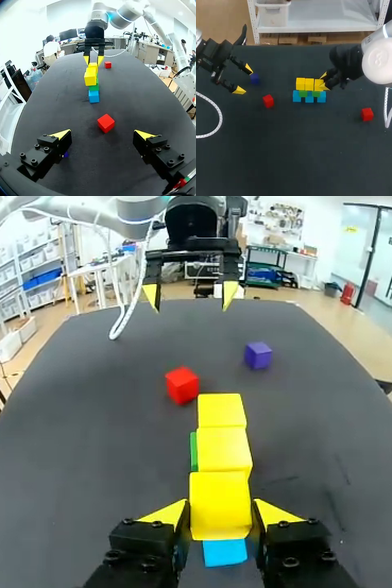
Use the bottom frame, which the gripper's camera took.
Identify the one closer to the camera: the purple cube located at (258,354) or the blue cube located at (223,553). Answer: blue cube
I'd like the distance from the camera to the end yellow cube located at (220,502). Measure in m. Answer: 0.102
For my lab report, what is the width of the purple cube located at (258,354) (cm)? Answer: 4.1
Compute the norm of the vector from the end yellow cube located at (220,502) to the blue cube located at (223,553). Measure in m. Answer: 0.064
